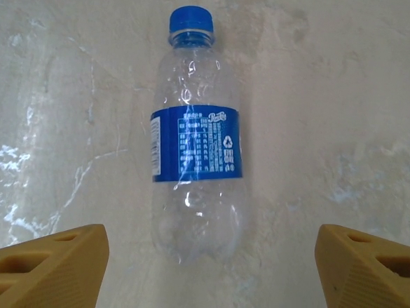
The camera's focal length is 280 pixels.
> Along the approach axis only, how far from the fingertips to the lone bottle @ [196, 154]?
62 millimeters
> how much do we shift the wrist sideways to center the fingers on the lone bottle @ [196, 154]
9 millimeters left
